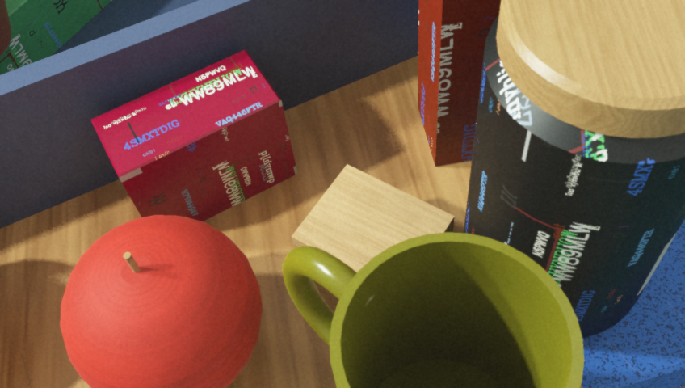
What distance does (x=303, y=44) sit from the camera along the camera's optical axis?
34.3cm

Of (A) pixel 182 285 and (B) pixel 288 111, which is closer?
(A) pixel 182 285

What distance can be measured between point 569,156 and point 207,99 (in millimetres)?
164

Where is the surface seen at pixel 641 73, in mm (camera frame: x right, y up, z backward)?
(74, 30, -182)

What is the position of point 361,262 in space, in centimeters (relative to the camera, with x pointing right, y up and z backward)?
(0.7, -2.6, -27.6)

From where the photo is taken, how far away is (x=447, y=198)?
33.6 centimetres

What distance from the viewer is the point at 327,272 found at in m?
0.22

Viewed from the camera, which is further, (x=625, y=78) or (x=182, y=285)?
(x=182, y=285)

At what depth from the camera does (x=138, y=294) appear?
9.65 inches

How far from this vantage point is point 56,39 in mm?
401

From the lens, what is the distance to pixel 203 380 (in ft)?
0.83

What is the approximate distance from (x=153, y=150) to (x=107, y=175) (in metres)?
0.07

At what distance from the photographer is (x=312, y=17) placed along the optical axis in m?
0.33

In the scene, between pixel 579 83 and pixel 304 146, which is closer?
pixel 579 83

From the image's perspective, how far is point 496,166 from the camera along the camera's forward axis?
0.23m

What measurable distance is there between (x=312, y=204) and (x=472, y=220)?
0.09 m

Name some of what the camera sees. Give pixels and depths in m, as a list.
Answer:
- mug (440, 316): 0.256 m

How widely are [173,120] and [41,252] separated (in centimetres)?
9.5
